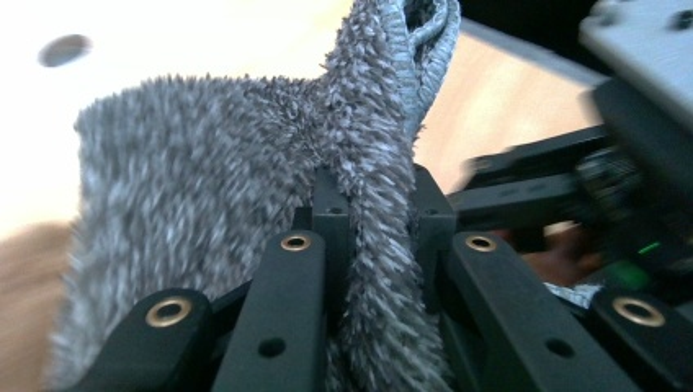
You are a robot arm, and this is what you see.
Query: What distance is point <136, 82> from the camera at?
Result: 284 mm
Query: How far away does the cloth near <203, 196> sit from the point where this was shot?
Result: 121 mm
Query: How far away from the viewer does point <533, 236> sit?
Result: 148 mm
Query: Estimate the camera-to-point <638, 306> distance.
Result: 61 mm
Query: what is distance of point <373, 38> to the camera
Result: 110 mm
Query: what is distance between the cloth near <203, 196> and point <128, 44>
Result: 269 mm
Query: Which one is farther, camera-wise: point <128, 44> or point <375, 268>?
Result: point <128, 44>
